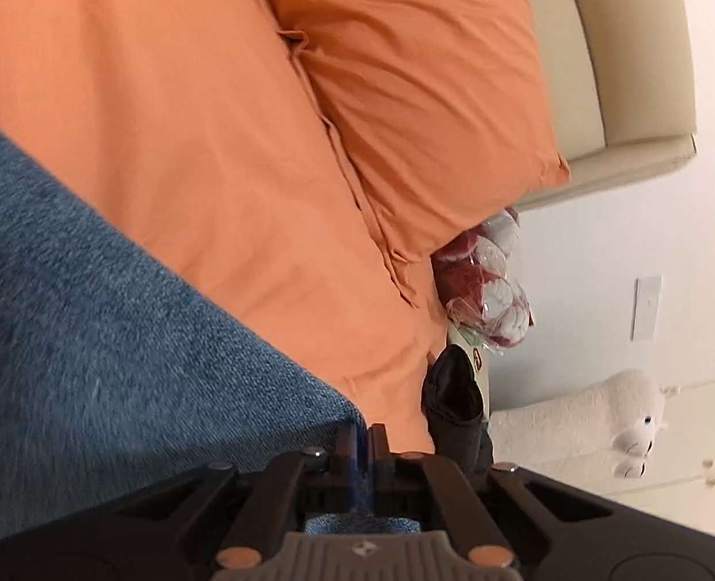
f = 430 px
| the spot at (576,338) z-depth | 117.6 centimeters |
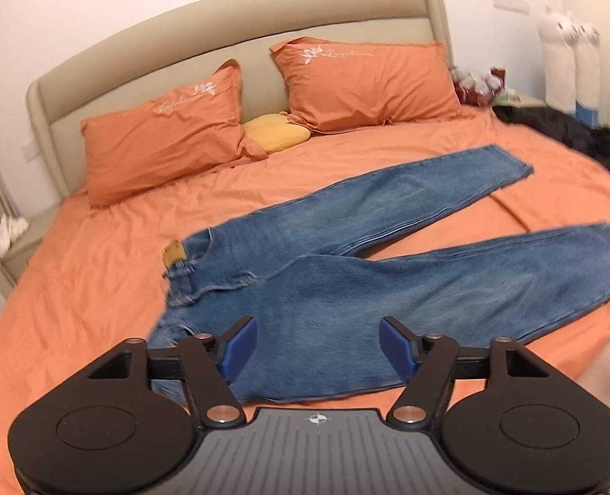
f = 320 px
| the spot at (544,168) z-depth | 65.9 centimeters |
